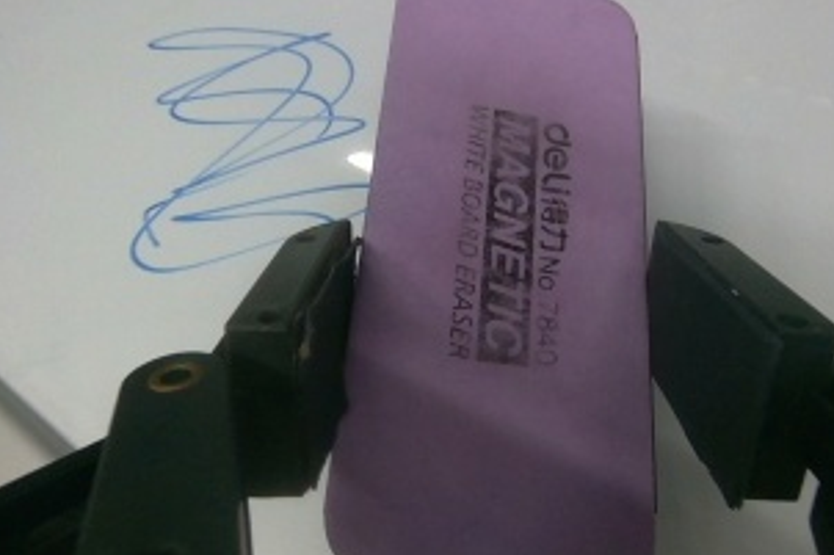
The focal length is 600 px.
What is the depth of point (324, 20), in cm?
21.8
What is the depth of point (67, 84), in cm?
23.1
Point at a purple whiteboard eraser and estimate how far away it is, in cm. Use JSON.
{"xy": [492, 473], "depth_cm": 8.0}
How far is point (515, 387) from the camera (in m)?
0.08
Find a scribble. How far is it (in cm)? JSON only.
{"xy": [277, 186], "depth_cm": 18.8}
